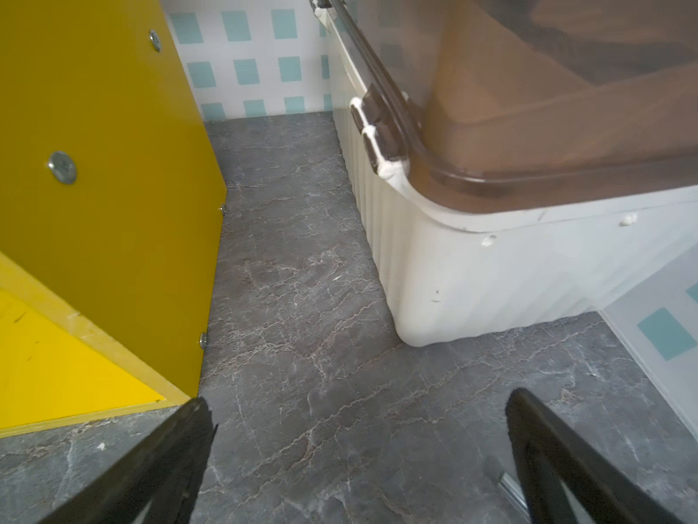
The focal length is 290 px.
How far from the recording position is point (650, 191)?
10.9 centimetres

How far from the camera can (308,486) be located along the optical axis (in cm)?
16.4

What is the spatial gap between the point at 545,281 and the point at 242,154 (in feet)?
1.09

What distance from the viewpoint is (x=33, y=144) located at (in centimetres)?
9.0

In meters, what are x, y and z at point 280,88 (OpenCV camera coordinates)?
(-0.103, -0.241, 0.433)

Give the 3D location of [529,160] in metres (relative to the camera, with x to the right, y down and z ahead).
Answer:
(0.060, -0.032, 0.096)

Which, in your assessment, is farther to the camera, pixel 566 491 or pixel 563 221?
pixel 563 221

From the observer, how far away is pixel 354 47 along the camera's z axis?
17.4cm

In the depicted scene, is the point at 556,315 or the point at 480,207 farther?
the point at 556,315

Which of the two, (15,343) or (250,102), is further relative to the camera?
(250,102)

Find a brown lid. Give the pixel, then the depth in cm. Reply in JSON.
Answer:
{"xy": [499, 191], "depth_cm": 9.9}

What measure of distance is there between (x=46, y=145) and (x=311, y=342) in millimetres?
164

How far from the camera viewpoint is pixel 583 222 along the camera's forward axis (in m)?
0.12

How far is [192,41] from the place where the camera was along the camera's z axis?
37.4 cm

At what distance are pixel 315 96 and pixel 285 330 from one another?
367 mm

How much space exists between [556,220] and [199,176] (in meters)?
0.24

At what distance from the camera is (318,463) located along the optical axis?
0.559ft

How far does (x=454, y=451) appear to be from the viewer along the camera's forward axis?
0.569ft
